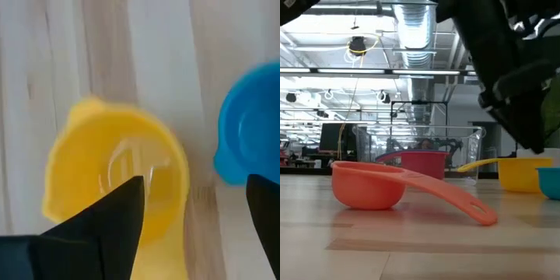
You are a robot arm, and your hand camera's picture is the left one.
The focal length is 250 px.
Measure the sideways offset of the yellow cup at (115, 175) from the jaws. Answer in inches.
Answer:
left: 1.9 inches
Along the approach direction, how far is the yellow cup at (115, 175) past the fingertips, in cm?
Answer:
5.3 centimeters
